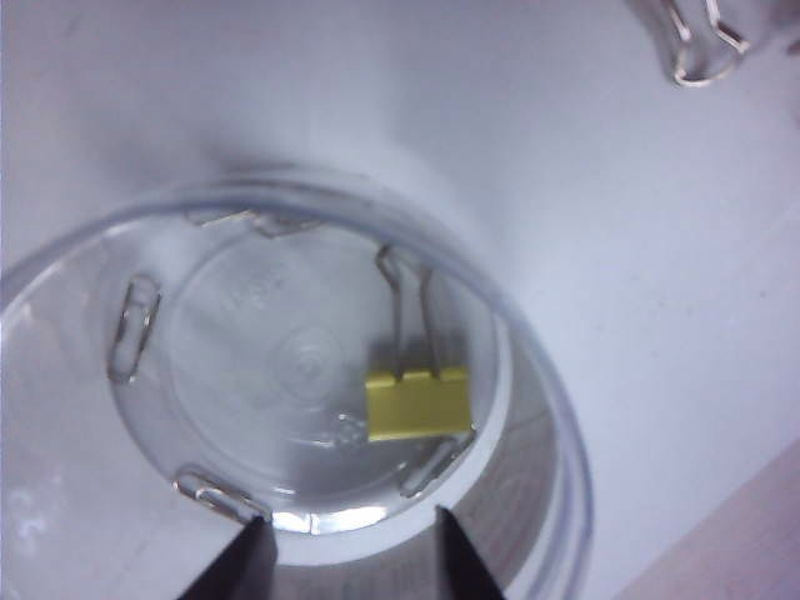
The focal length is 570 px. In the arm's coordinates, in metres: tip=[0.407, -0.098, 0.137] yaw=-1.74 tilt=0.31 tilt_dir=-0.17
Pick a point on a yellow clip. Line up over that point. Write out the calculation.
Yellow clip: pixel (420, 405)
Going straight down, the gripper lands at: (372, 425)
Error right in the image ≈ 0.011 m
Error up in the image ≈ 0.004 m
Image right, in the arm's axes = (cos(yaw), sin(yaw)) = (cos(-1.74), sin(-1.74)) = (-0.168, -0.986)
Image up, in the arm's axes = (-sin(yaw), cos(yaw)) = (0.986, -0.168)
Move = error right × image right + error up × image up = 0.011 × (-0.168, -0.986) + 0.004 × (0.986, -0.168) = (0.002, -0.012) m
New position = tip + move = (0.407, -0.098) + (0.002, -0.012) = (0.409, -0.110) m
Length of the move = √(0.002² + (-0.012)²) = 0.012 m
Lined up to begin with (within 0.02 m)? 0.012 < 0.02, so yes
